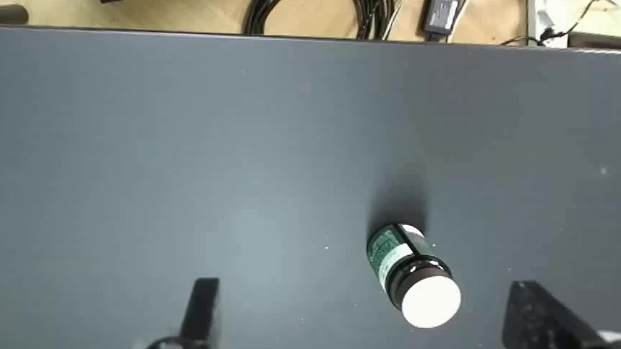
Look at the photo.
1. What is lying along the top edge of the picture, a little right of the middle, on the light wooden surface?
It is a bundle of black cables.
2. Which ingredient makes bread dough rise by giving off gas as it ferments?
Yeast
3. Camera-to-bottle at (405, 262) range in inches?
20.0 in
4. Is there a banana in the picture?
No, there is no banana in the picture.
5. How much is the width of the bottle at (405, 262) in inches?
2.3 in
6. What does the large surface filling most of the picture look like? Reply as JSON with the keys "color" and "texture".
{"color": "dark grey", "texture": "smooth"}
